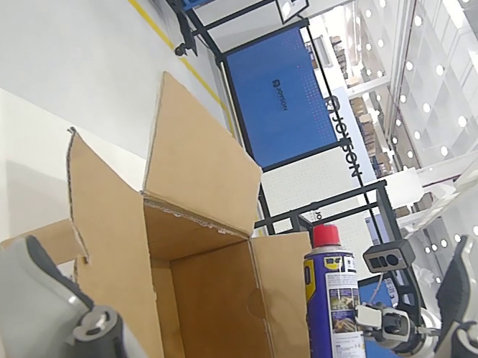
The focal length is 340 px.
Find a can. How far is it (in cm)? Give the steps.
Pixel: (331, 288)
Edges: (306, 310), (357, 306)
Size in the image = √((357 − 306)² + (310 − 306)²) = 51 px
Actual size ≈ 6.0 cm
Distance = focal length × actual size / size in the image = 340 × 6.0 / 51 = 40.0 cm
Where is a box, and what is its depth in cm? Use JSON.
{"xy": [211, 298], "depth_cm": 52.6}
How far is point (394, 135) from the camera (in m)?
5.762
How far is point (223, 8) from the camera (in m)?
3.316
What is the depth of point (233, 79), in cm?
395.1
